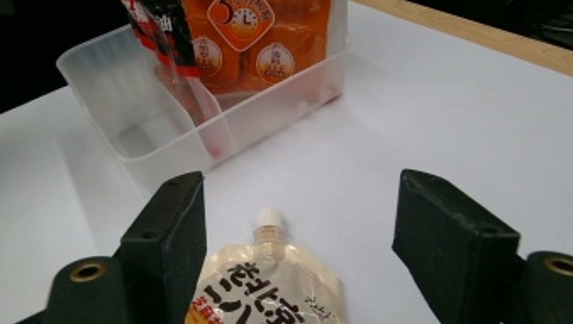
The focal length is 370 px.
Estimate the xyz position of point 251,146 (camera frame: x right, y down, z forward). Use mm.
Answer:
(-32, -14, 334)

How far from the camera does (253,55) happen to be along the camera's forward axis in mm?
342

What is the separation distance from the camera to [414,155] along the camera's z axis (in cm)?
29.9

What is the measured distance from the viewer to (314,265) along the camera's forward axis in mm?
233

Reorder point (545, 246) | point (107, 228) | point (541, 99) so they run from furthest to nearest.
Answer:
point (541, 99) → point (107, 228) → point (545, 246)

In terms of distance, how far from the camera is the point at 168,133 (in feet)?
1.20

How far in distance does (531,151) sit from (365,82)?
16.0cm

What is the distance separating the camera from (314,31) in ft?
1.10

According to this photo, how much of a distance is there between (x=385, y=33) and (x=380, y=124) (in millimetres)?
170

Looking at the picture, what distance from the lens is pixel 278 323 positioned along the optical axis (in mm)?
201

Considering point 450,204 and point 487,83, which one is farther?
point 487,83

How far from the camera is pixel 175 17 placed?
9.95 inches

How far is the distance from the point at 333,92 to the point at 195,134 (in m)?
0.14

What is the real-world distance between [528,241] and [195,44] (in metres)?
0.30

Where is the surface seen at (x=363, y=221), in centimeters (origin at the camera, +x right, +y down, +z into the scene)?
(5.4, 4.2, 26.0)

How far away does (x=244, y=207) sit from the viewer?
28.3 cm

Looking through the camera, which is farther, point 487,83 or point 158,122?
point 158,122

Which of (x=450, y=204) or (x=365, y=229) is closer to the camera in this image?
(x=450, y=204)

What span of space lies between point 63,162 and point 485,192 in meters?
0.38

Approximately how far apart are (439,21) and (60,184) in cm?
47.5

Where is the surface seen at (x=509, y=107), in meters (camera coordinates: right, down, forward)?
(0.190, -0.046, 0.322)

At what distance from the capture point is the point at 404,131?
1.053 ft

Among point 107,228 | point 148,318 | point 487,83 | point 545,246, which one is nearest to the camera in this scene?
point 148,318
